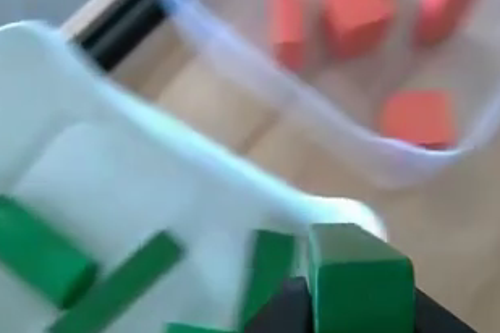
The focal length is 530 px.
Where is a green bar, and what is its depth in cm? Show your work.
Location: (10, 231)
Edges: (15, 272), (49, 227)
Size in pixels = sqrt((49 - 15)**2 + (272 - 227)**2) = 56 px
Real size ~ 2.7 cm
Distance from the camera = focal length * real size / size in pixels = 530 * 2.7 / 56 = 25.6 cm
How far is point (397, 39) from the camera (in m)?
0.326
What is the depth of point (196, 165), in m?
0.284
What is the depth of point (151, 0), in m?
0.310
